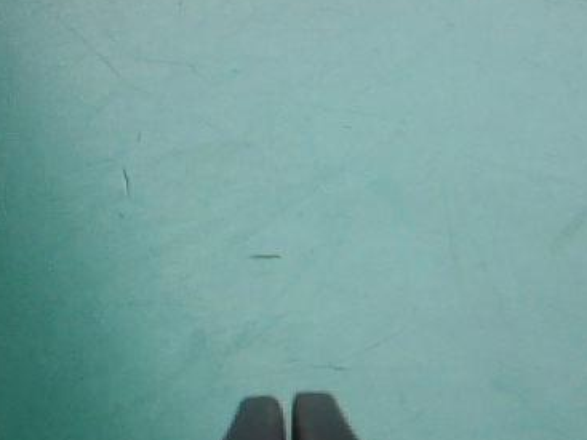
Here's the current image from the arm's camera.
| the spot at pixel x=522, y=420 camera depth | 22.9 cm. |
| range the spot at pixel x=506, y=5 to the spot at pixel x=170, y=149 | 13.1 cm. |
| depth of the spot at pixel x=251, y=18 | 27.9 cm. |
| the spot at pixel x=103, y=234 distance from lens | 24.3 cm. |
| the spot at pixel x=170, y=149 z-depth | 25.6 cm. |
